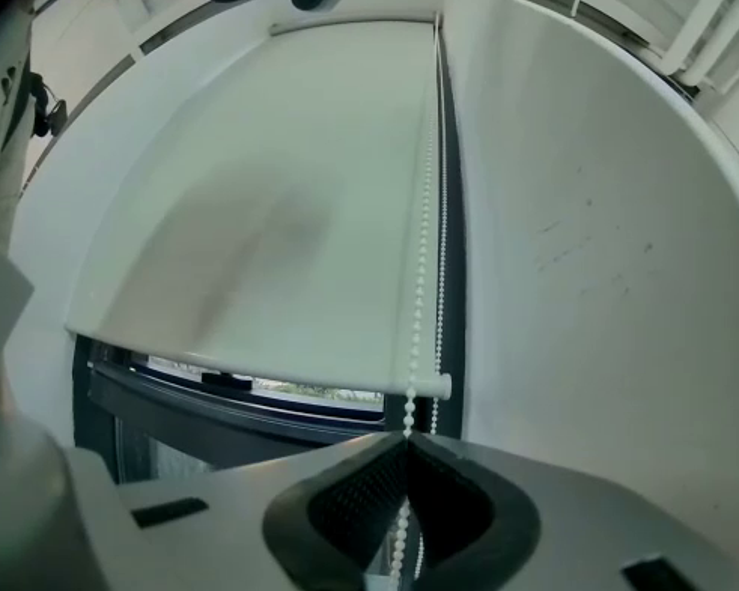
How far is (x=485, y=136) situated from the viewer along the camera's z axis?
0.620 ft

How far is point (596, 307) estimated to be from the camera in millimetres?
54

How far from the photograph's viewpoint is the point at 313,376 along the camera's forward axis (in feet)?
0.64

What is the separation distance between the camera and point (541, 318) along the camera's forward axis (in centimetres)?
9.0

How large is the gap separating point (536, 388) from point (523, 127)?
159mm

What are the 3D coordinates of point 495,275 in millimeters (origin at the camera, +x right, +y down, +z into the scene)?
(95, -17, 156)

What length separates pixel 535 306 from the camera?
0.318 feet

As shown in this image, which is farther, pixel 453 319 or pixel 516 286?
pixel 453 319

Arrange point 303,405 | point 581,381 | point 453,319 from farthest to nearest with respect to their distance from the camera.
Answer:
point 303,405 > point 453,319 > point 581,381

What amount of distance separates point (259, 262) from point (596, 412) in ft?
0.94

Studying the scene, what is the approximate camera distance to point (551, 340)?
7.9 centimetres

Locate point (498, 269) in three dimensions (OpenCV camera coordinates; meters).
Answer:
(0.094, -0.021, 0.151)

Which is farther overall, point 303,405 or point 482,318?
point 303,405

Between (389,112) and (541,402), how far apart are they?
16.77 inches

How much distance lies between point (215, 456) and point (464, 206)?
48.6cm

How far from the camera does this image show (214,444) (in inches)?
10.29

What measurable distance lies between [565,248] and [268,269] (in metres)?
0.25

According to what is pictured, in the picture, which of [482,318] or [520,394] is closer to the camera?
[520,394]

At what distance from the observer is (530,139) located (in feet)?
0.34

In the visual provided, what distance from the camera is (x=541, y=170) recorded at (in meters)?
0.09

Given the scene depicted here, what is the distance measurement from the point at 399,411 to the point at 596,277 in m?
0.23

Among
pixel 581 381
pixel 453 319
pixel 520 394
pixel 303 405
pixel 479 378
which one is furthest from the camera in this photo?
pixel 303 405

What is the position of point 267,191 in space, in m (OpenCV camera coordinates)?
(-0.135, -0.135, 0.284)
